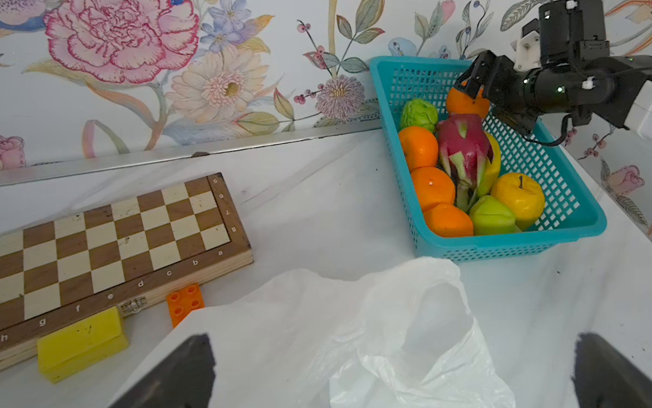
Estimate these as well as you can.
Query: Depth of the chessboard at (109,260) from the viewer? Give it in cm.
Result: 45.0
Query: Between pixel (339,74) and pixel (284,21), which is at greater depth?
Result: pixel (339,74)
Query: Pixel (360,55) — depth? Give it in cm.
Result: 59.8
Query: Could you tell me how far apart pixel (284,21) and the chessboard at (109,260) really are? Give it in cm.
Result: 34.2
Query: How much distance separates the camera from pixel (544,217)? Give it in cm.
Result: 50.5
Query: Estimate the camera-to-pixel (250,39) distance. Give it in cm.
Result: 53.0
